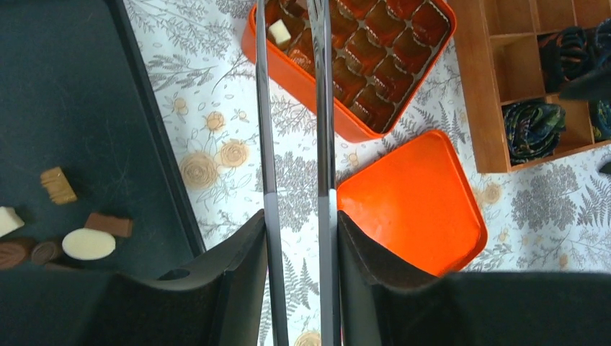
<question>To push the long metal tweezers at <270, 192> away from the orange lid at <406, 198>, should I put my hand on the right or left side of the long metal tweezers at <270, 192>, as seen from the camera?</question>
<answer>right</answer>
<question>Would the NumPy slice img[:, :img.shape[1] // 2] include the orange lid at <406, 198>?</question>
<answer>no</answer>
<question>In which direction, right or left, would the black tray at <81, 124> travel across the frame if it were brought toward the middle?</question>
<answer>right</answer>
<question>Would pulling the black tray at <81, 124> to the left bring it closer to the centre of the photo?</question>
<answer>no</answer>
